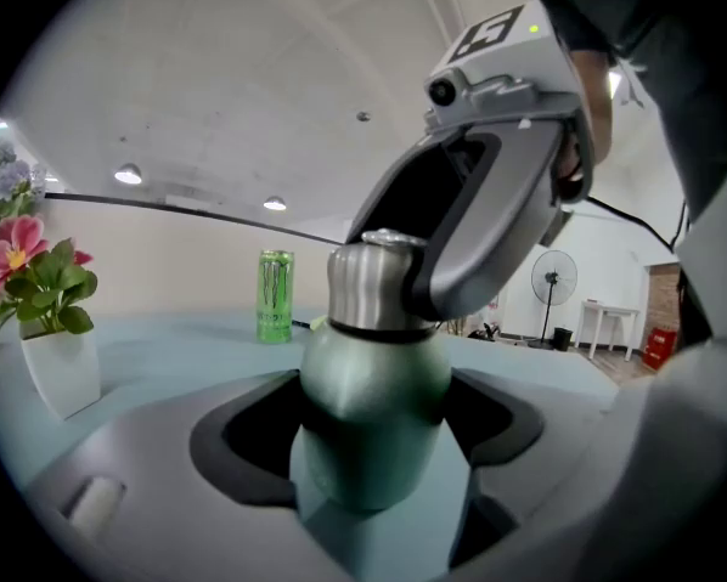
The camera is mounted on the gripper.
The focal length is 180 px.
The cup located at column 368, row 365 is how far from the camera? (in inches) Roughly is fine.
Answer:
3 in
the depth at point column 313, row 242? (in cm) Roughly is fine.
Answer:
70 cm
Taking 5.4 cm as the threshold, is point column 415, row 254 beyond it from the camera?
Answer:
Yep
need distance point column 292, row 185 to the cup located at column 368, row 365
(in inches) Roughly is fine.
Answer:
232 in
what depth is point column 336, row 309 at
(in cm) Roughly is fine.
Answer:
9 cm
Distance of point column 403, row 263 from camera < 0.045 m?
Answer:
Nope
